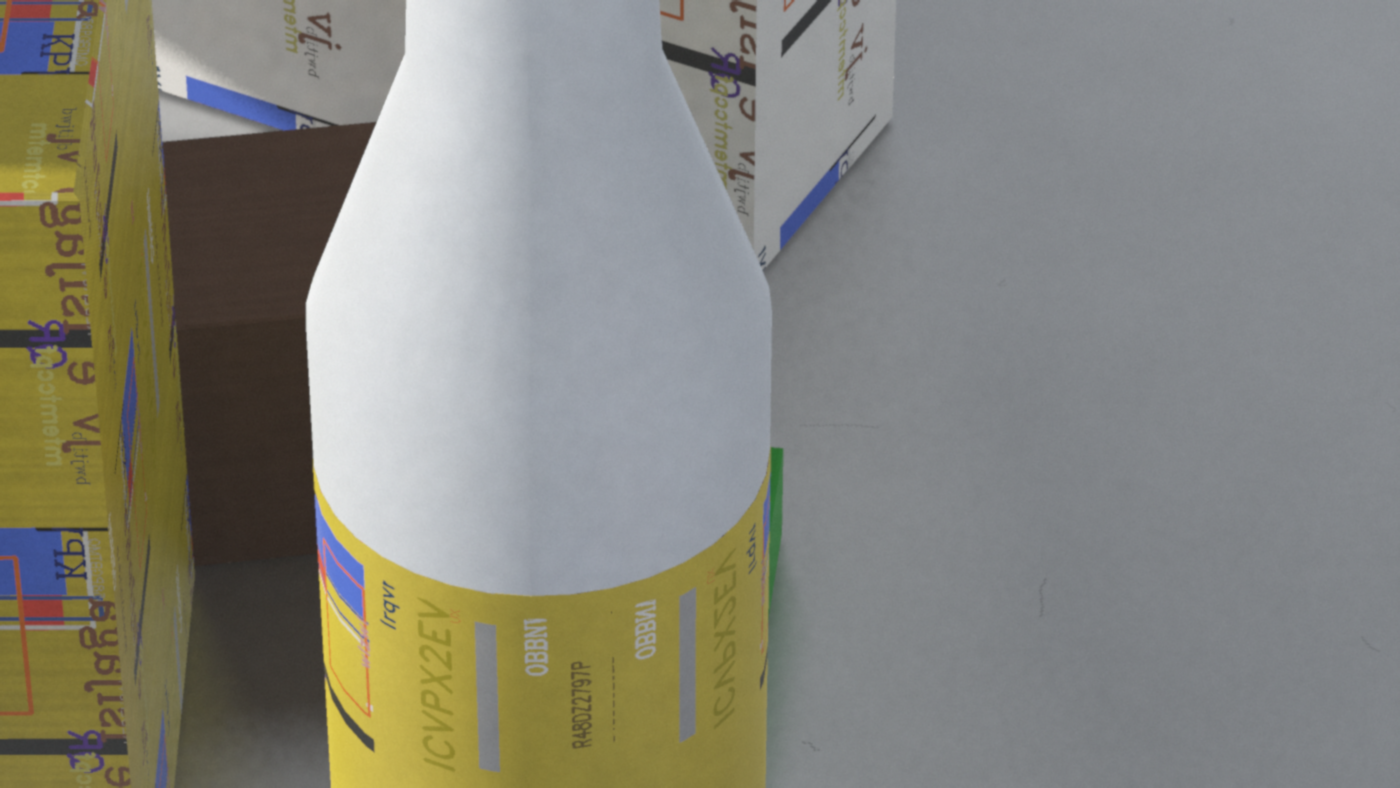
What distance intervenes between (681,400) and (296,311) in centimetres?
17.3

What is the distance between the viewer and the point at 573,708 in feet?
2.27

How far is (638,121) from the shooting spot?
65.7 cm

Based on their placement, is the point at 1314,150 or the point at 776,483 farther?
the point at 1314,150

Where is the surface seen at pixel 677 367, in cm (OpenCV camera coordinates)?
(-0.3, -0.3, 66.8)

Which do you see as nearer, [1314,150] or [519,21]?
[519,21]

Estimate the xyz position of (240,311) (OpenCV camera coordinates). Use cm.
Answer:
(-7.1, -1.3, 83.1)

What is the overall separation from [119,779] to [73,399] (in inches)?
2.71

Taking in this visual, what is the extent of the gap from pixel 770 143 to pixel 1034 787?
0.14m

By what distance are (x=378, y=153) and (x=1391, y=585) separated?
0.25 m

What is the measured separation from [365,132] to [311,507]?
6.2cm

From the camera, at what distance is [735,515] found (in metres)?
0.69

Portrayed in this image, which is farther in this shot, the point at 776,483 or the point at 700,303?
the point at 776,483

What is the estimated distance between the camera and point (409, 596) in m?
0.69

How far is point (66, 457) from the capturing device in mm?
713

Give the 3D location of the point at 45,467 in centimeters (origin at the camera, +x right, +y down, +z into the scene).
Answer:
(-8.7, 1.0, 71.4)

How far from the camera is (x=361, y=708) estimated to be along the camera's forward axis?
0.71 meters

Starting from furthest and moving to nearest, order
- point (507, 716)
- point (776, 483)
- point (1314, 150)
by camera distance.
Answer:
point (1314, 150), point (776, 483), point (507, 716)

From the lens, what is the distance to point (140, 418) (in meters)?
0.77

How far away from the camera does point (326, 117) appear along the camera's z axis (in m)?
0.94

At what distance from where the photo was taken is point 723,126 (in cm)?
89.9

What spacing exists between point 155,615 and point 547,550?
12.9 centimetres

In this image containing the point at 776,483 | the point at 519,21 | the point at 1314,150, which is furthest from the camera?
the point at 1314,150
